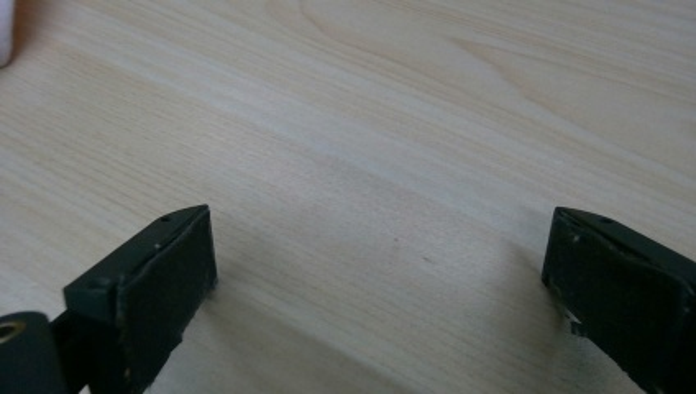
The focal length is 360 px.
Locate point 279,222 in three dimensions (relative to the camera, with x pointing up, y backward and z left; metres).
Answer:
(-0.008, -0.109, 0.021)

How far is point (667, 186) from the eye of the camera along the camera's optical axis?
0.114 m

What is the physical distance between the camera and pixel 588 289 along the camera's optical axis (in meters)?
0.073

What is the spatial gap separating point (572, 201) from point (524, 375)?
5.5 centimetres

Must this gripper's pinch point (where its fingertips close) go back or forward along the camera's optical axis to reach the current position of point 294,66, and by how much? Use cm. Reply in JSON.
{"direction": "forward", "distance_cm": 2.4}

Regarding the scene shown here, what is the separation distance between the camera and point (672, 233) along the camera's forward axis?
107mm

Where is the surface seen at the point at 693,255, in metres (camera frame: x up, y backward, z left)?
(-0.017, -0.104, -0.102)

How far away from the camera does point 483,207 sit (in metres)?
0.111

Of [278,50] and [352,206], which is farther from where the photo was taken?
[278,50]

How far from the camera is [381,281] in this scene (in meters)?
0.101

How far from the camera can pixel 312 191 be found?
114 millimetres

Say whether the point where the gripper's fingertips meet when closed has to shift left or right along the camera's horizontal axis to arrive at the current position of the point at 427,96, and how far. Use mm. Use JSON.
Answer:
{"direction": "right", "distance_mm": 20}

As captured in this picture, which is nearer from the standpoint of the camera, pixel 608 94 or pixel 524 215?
pixel 524 215

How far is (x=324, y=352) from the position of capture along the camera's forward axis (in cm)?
9.3

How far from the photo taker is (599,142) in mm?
122

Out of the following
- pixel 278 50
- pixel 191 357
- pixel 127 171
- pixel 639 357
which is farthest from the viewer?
pixel 278 50

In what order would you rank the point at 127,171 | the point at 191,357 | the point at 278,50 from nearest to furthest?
the point at 191,357
the point at 127,171
the point at 278,50

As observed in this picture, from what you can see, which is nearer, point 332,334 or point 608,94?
point 332,334

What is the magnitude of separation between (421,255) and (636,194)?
0.073 meters

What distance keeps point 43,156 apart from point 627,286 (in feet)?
0.542

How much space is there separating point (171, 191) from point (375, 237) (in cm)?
6.6

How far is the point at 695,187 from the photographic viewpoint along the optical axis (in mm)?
114

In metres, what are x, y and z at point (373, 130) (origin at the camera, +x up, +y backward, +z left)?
(0.023, -0.124, -0.009)

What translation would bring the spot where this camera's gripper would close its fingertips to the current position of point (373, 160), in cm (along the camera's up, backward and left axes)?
(1.9, -0.6, 0.0)

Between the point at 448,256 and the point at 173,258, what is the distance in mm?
73

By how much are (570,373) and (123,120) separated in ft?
0.520

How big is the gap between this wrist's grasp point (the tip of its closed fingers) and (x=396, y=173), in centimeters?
1.6
